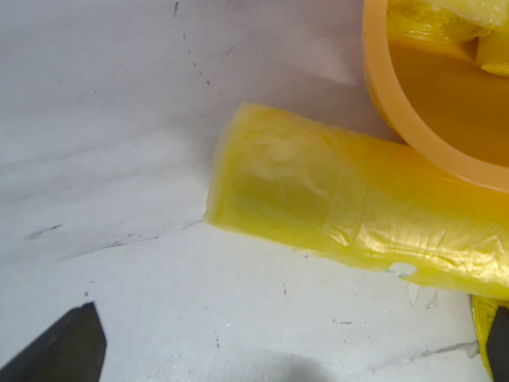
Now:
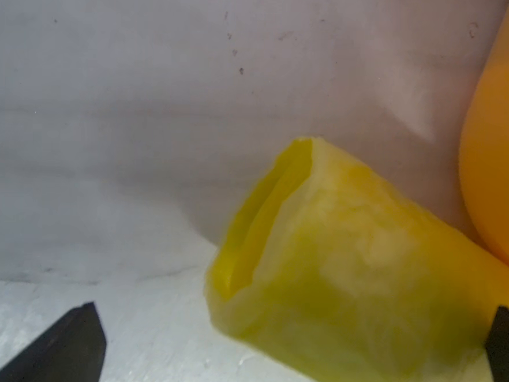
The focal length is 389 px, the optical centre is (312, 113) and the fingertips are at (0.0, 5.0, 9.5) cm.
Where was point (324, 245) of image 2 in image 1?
[245, 156]
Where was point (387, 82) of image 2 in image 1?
[308, 54]
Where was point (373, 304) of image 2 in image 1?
[285, 181]
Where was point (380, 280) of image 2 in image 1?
[288, 167]
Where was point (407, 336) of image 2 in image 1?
[316, 195]
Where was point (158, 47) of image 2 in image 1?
[154, 86]
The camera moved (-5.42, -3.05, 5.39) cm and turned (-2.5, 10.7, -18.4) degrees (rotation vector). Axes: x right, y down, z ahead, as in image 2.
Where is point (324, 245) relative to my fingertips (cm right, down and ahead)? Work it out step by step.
In image 1: (245, 156)
Lens distortion: small
Corrected for the turn = (245, 156) rotated by (2.5, -10.7, 18.4) degrees = (160, 104)
Shift in x = 160 - 324 = -164 px
Pixels from centre = 160 - 312 = -152 px
Depth = (focal length × move right - pixels from centre × move ahead) / shift = (389 × (-5.42) - (-152) × 5.39) / (-164) = (-2108.38 - (-819.28)) / (-164) = -1289.1 / (-164) = 7.9 cm
Right of the camera ≈ 0.2 cm
Down from the camera ≈ 2.5 cm
Offset = (right, down, depth) - fingertips = (0.2, 2.5, 7.9) - (0.0, 5.0, 9.5) = (0.2, -2.5, -1.6) cm
Is that point where the fingertips would close? no
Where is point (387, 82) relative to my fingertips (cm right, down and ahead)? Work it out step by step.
In image 1: (308, 54)
Lens distortion: small
Corrected for the turn = (308, 54) rotated by (2.5, -10.7, 18.4) degrees = (258, 26)
Shift in x = 258 - 387 = -129 px
Pixels from centre = 258 - 312 = -54 px
Depth = (focal length × move right - pixels from centre × move ahead) / shift = (389 × (-5.42) - (-54) × 5.39) / (-129) = (-2108.38 - (-291.06)) / (-129) = -1817.32 / (-129) = 14.1 cm
Right of the camera = (x - centre x) × depth / focal length = (387 - 312) × 14.1 / 389 = 2.7 cm
Down from the camera = (y - centre y) × depth / focal length = (82 - 113) × 14.1 / 389 = -1.1 cm
Offset = (right, down, depth) - fingertips = (2.7, -1.1, 14.1) - (0.0, 5.0, 9.5) = (2.7, -6.1, 4.6) cm
Is that point where the fingertips would close? no
